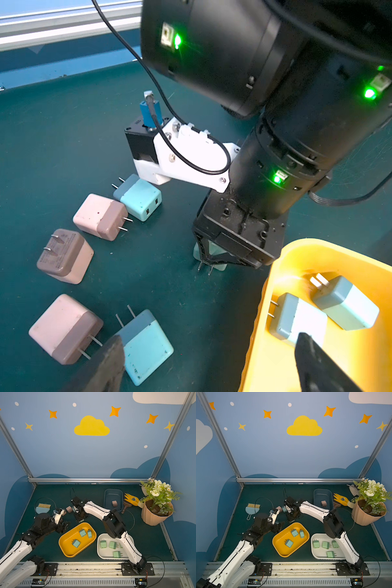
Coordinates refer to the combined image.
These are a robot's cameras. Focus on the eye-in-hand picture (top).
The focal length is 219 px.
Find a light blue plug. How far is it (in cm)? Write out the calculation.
Location: (146, 345)
Endpoints: (126, 325), (156, 368)
Apparent span = √((156 - 126)² + (368 - 325)²) = 52 px
Real span ≈ 4.3 cm
Depth = focal length · real span / apparent span = 219 · 4.3 / 52 = 18.1 cm
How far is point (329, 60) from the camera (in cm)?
8.8
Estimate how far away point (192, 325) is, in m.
0.223
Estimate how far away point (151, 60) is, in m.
0.100
